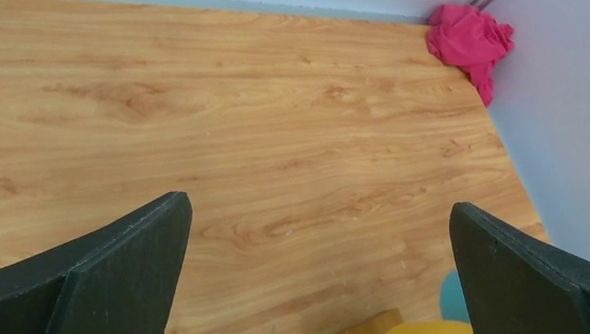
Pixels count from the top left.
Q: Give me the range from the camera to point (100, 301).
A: 9.5 cm
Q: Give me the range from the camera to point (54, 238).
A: 46.7 cm
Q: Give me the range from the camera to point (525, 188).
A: 92.1 cm
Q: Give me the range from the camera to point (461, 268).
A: 13.5 cm
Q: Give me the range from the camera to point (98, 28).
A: 58.2 cm
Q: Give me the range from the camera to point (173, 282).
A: 13.9 cm
